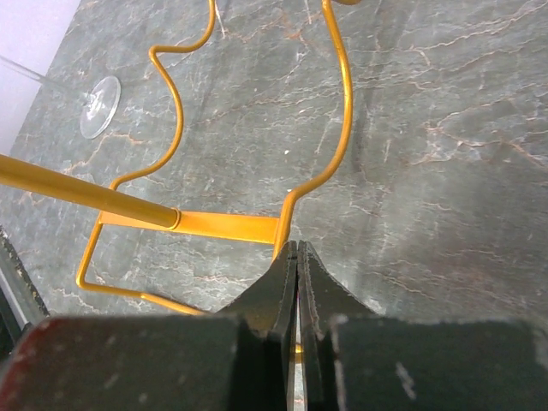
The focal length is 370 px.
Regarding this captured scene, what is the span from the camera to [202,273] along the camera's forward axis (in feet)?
0.801

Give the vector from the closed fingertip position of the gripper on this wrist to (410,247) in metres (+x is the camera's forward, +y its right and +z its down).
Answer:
(0.014, 0.052, 0.002)

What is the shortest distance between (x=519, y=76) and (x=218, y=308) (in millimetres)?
198

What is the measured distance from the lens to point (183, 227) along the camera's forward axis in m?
0.195

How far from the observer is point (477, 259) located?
0.145 metres

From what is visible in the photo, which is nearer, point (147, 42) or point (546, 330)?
point (546, 330)

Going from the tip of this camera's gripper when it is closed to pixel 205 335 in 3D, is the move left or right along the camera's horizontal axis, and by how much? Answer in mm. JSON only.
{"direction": "left", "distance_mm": 16}

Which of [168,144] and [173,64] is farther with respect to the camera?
[173,64]

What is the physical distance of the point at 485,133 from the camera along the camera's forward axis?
0.156 m

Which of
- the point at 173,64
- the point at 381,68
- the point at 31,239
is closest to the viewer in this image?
the point at 381,68

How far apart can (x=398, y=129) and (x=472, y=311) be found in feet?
0.303

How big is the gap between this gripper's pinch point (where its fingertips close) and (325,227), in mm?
49

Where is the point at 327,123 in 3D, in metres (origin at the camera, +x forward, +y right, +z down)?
(0.214, 0.031, -0.048)

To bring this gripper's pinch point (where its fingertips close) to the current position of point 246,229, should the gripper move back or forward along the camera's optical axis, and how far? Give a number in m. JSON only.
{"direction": "forward", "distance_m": 0.025}

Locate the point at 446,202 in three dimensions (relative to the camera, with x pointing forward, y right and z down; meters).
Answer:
(0.159, 0.077, -0.001)

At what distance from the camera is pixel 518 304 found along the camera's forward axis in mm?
132

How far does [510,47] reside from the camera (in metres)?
0.159

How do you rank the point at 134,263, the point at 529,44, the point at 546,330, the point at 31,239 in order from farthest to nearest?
the point at 31,239, the point at 134,263, the point at 529,44, the point at 546,330

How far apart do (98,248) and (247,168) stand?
6.93 inches

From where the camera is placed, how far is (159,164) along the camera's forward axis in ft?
0.992

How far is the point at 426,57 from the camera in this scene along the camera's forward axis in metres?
0.184

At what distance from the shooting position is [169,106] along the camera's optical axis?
329 mm

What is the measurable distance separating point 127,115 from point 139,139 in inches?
1.79

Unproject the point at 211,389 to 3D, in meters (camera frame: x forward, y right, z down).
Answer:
(0.030, -0.005, 0.015)

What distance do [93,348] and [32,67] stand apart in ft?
2.406

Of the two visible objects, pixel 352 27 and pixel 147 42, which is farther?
pixel 147 42
